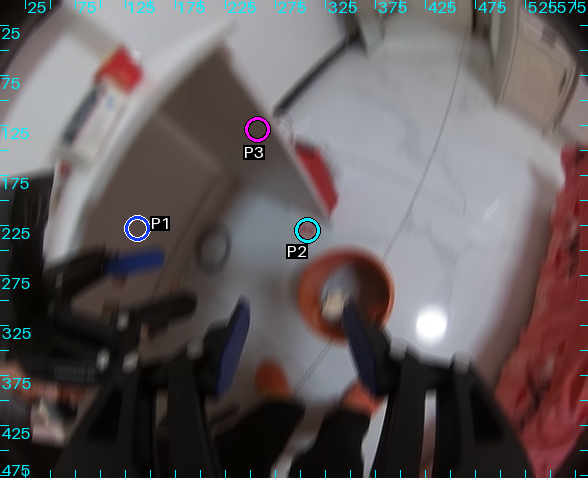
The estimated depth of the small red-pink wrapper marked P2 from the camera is 859 mm.
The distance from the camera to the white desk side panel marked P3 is 385 mm.
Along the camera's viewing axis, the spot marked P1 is 757 mm out.
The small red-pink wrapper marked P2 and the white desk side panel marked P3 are 514 mm apart.
